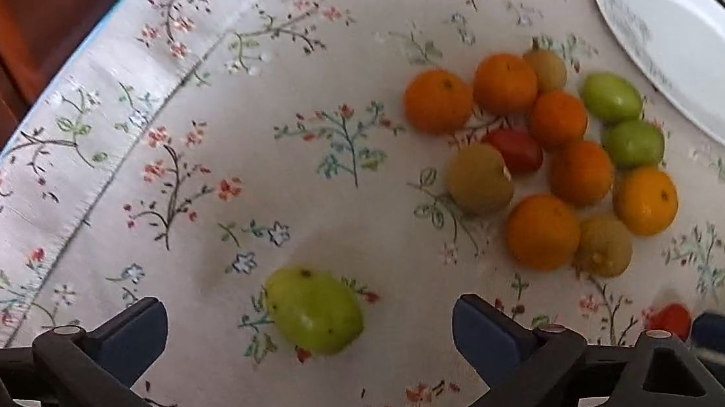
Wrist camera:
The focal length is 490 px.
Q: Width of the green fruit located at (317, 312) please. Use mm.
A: 36 millimetres
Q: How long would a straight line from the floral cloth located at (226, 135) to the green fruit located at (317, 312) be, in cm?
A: 10.0 centimetres
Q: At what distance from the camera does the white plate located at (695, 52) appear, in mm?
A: 283 millimetres
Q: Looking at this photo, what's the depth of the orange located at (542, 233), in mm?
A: 181 millimetres
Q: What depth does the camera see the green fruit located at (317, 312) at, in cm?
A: 16.1 centimetres
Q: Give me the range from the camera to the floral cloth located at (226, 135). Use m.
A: 0.224 metres
